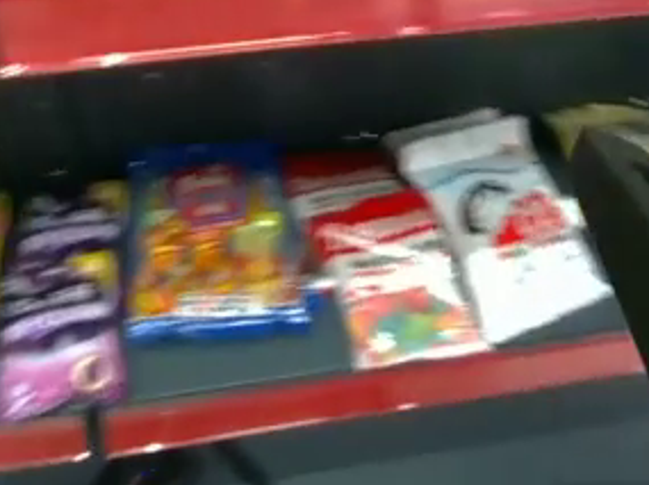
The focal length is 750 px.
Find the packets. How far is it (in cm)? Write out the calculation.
Location: (212, 253)
Endpoints: (127, 247), (307, 237)
Size in pixels = sqrt((307 - 127)^2 + (247 - 237)^2) = 180 px
Actual size: about 17.2 cm
Depth = focal length * actual size / size in pixels = 750 * 17.2 / 180 = 71.7 cm
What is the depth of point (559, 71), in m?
0.84
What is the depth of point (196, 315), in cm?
66.0
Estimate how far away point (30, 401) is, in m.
0.62
